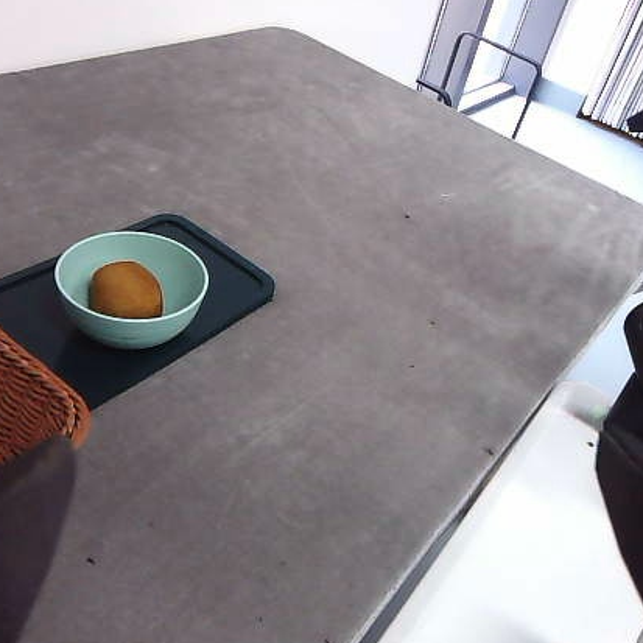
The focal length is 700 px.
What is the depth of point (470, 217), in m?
0.91
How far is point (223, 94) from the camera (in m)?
1.03
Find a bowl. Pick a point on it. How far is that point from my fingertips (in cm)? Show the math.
Where the fingertips would meet: pixel (344, 451), depth ≈ 12.3 cm
Bowl: pixel (176, 265), depth ≈ 63.0 cm
Ahead = object depth - fingertip depth = 63.0 - 12.3 = 50.7 cm
Right of the fingertips ≈ -14.6 cm
Down from the fingertips ≈ -4.4 cm
Straight-line distance = sqrt(ahead^2 + right^2 + down^2) = sqrt(50.7^2 + (-14.6)^2 + (-4.4)^2) = 52.9 cm
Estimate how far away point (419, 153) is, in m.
1.02
